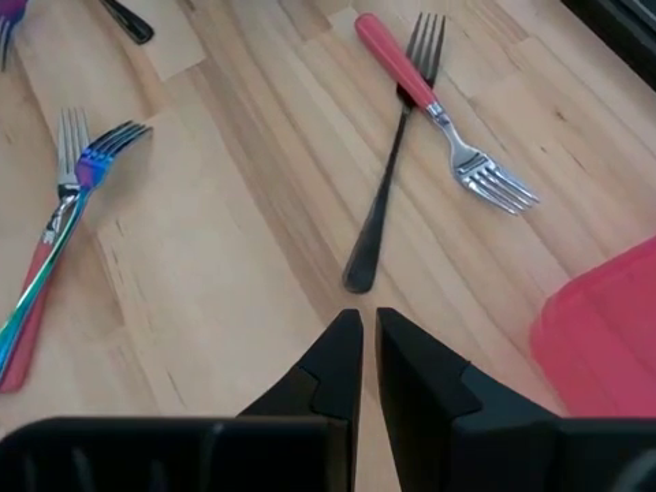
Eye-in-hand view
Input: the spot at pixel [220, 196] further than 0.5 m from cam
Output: No
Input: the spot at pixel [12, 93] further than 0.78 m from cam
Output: No
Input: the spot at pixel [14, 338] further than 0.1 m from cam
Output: Yes
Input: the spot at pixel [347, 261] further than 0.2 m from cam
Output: Yes
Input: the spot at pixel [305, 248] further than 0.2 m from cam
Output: Yes
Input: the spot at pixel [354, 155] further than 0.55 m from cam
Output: No
